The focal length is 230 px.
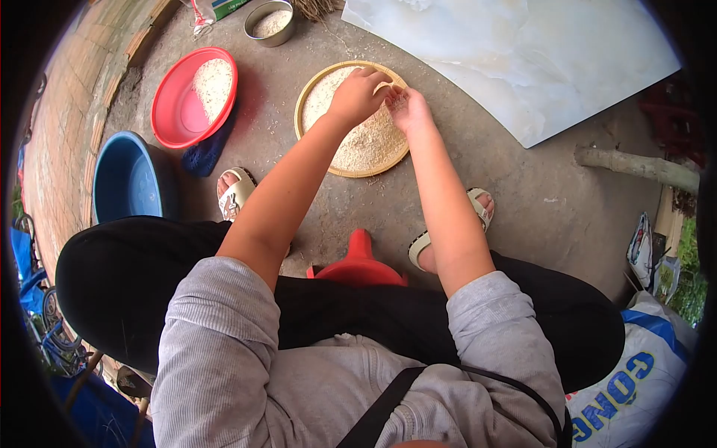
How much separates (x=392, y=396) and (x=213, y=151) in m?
0.599

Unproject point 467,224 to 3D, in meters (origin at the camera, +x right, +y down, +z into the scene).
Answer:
(0.141, 0.002, 0.292)

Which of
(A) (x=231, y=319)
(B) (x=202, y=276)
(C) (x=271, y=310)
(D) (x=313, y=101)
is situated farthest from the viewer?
(D) (x=313, y=101)

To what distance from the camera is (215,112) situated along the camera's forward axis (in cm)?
42.7

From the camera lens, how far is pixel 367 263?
442 millimetres

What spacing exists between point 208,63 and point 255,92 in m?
0.173

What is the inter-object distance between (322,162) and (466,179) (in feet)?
1.241

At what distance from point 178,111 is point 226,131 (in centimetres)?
18.6

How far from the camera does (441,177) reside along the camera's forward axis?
12.72 inches

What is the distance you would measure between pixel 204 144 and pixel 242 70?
21.1 cm

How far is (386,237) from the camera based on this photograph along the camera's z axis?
564 mm

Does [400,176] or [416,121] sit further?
[400,176]

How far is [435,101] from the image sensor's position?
47.5 cm

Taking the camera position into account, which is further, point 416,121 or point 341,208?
point 341,208

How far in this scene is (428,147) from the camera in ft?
1.113

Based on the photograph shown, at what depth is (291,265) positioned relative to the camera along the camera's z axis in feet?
1.896

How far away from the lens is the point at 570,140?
475mm

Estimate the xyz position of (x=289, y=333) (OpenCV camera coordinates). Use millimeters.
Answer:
(-95, 142, 259)

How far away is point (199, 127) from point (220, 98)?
0.319ft

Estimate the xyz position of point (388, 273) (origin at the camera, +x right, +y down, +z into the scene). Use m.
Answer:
(0.049, 0.100, 0.442)

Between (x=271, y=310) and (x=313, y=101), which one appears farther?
(x=313, y=101)

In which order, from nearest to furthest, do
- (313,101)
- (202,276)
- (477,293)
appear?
(202,276)
(477,293)
(313,101)

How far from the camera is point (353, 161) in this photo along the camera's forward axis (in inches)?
19.71
